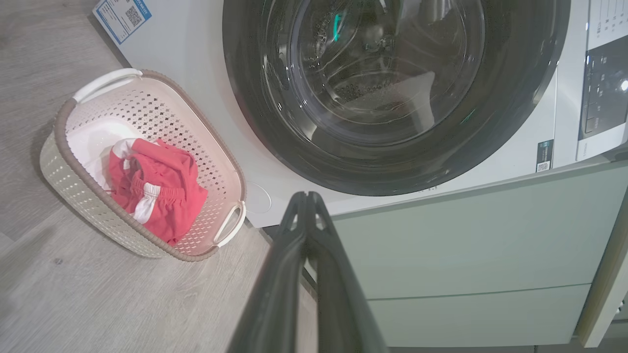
The depth of pixel x=389, y=122 is 46.0 cm.
The distance between the lens and pixel x=446, y=275 is 70.6 cm.
Pixel x=101, y=154 appears at a camera distance of 41.0 cm.
Relative to the camera, pixel x=391, y=215 is deeper than pixel x=473, y=118 by 21.3 cm.
Measured in 3D, the distance from pixel x=168, y=177 to pixel x=473, y=118 is 52.5 cm.
The estimated depth of pixel x=386, y=48 from the camera is 40.0 cm.
Judging by eye, pixel x=168, y=177 is 41.2 cm from the camera.
Taking depth into account, pixel x=101, y=154 and pixel x=391, y=215 are 61.3 cm apart.
